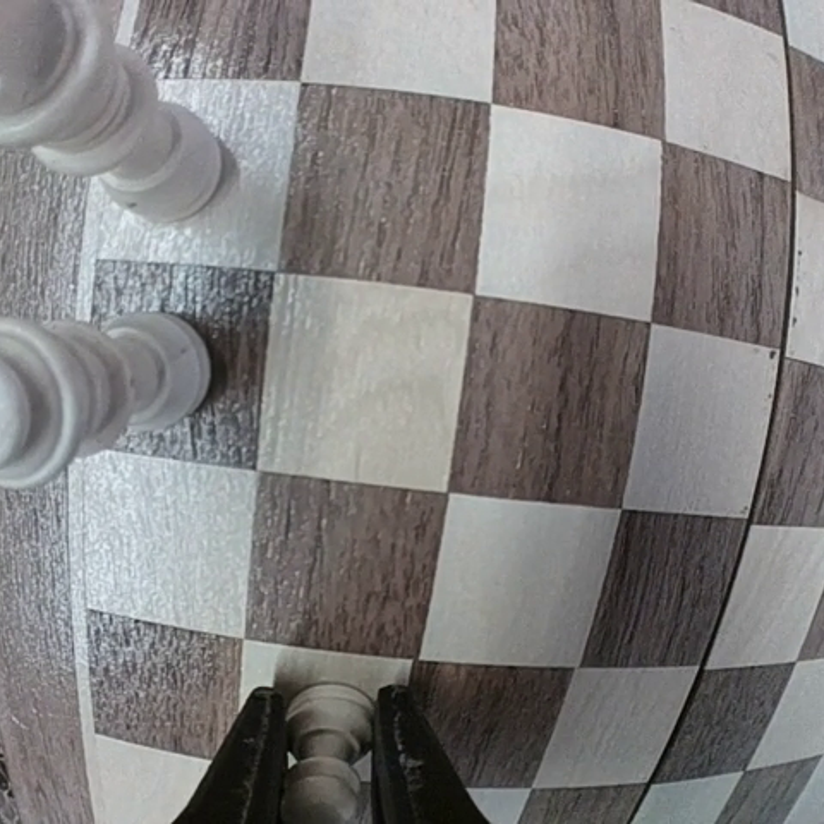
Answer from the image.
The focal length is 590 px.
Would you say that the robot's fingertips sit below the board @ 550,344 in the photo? yes
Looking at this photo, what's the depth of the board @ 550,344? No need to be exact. 8 cm
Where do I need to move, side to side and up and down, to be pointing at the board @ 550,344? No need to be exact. 3 cm right, 6 cm up
